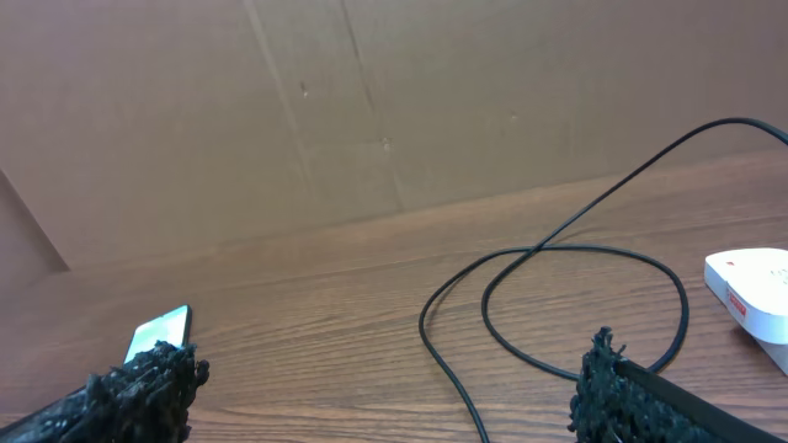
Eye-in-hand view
which way to nudge the arm for the white plug near (745, 275), left or right
Return JSON.

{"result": "right"}

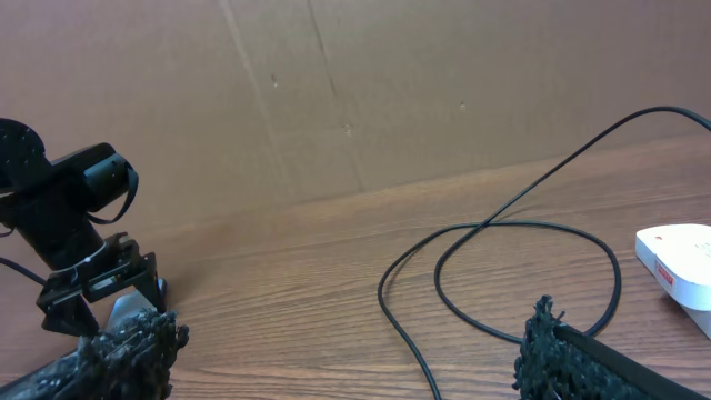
which way to nudge the arm for the white plug near (672, 246), left or right
Return JSON.

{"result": "right"}

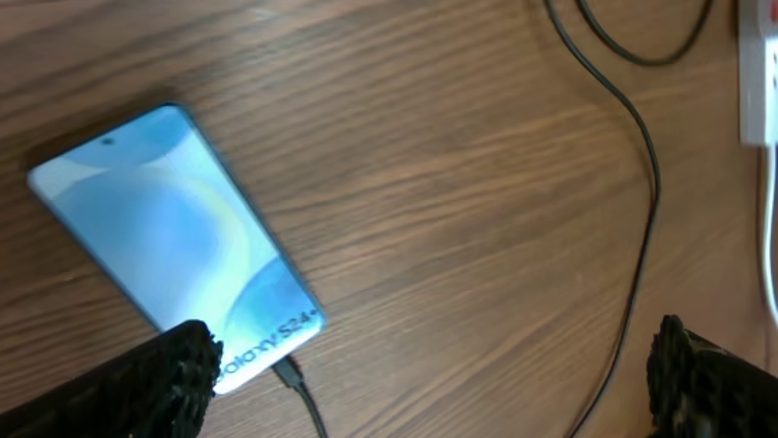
which way to nudge the arm for the phone near (141, 192), left or right
Return JSON.

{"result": "left"}

